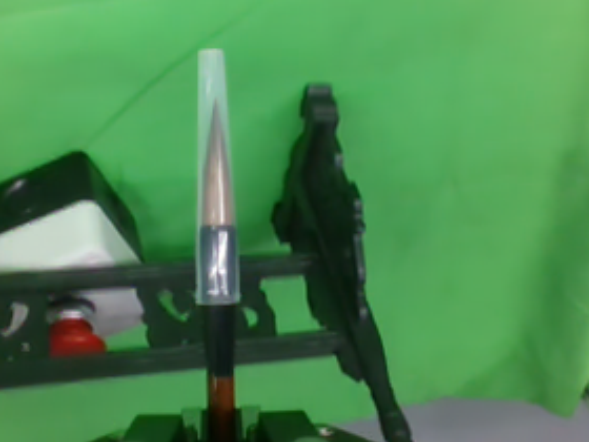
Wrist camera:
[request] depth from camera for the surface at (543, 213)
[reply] around 24.7 in
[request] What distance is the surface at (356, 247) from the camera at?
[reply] around 17.6 in
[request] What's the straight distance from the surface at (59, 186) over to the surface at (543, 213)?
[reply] around 12.7 in
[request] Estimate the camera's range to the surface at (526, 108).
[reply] around 21.6 in
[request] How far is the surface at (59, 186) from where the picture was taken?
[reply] around 18.4 in
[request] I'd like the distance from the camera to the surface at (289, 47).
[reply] around 18.3 in
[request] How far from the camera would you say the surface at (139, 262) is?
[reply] around 19.7 in
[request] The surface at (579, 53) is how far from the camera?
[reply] around 20.5 in
